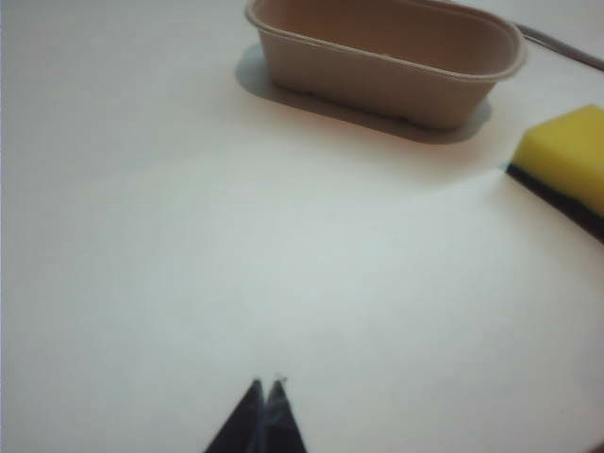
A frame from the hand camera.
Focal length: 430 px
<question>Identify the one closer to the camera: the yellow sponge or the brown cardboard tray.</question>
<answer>yellow sponge</answer>
